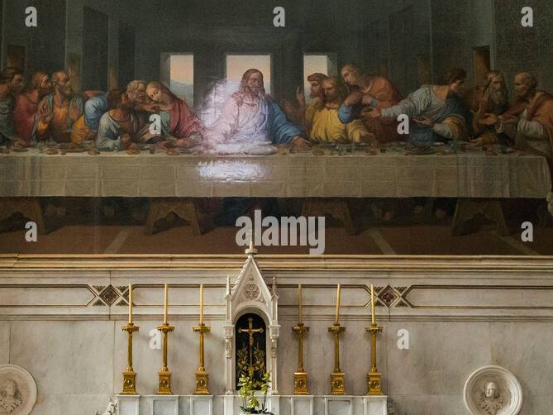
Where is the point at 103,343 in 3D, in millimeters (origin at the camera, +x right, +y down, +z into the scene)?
(-2302, 1812, 12313)

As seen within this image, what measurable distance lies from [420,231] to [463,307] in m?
1.18

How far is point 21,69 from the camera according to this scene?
13.2 m

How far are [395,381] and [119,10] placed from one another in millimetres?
6455

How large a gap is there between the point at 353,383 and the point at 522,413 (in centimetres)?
223

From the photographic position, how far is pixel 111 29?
13322 millimetres

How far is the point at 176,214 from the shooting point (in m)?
12.8

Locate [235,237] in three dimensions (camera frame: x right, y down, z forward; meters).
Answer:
(-0.56, 0.41, 12.69)

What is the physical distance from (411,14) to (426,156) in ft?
6.81

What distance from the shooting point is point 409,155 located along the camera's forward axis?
12.9m

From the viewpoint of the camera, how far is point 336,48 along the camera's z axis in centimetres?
1332

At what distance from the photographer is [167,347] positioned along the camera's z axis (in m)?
12.2

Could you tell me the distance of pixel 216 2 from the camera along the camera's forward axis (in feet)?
44.2

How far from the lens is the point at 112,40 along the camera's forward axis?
1329 centimetres

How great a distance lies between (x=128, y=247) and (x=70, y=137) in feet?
5.80

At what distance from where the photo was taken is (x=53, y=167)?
12.9 meters

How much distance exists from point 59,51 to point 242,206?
340cm

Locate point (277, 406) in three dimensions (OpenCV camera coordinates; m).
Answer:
(0.01, 2.51, 11.60)
